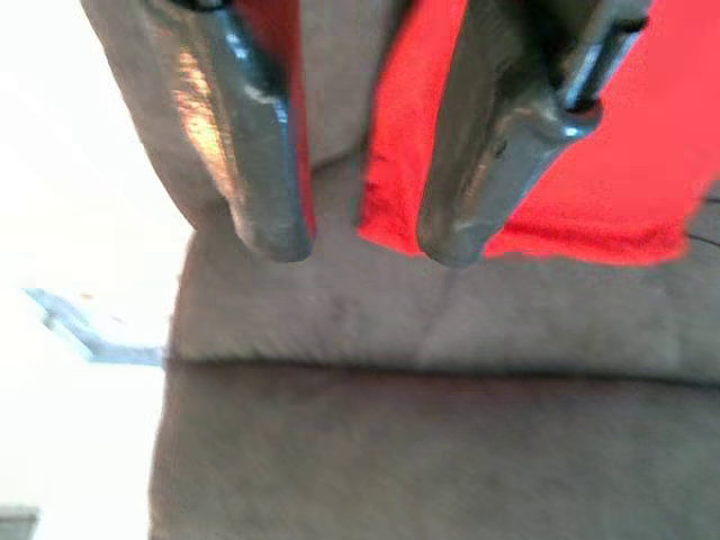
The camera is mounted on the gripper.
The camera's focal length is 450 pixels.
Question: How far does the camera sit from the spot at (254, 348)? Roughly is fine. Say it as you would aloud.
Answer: four hundred eighty-three millimetres

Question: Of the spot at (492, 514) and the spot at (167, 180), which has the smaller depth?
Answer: the spot at (492, 514)

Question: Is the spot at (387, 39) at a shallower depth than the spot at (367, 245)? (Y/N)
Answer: Y

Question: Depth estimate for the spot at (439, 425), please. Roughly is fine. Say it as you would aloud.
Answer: four hundred fifty-three millimetres

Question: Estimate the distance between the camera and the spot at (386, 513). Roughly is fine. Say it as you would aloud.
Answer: four hundred twenty-five millimetres

